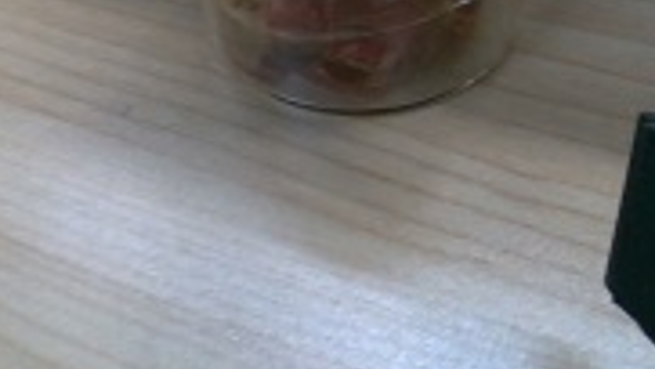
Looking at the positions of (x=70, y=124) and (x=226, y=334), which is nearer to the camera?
(x=226, y=334)

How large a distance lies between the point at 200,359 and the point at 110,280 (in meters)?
0.02

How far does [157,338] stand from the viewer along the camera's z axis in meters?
0.12

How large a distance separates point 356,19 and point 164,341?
0.193 ft

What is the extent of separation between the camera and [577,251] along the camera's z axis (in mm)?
128

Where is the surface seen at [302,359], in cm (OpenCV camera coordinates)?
(-0.4, 2.6, 12.1)

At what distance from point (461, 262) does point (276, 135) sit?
0.04 m

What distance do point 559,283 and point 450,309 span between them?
16 mm

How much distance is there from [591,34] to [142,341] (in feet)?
0.31

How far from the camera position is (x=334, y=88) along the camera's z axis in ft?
0.46

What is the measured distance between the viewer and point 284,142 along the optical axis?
14.1cm

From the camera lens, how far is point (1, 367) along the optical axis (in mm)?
121

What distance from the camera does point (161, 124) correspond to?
5.68 inches

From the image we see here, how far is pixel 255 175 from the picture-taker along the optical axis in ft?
0.45

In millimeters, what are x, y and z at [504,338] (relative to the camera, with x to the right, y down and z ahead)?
(24, 21, 122)

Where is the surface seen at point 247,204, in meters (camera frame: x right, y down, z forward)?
(-0.014, 0.003, 0.135)

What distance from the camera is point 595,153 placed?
0.14 metres

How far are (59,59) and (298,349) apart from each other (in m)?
0.08

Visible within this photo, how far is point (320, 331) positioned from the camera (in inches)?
4.84
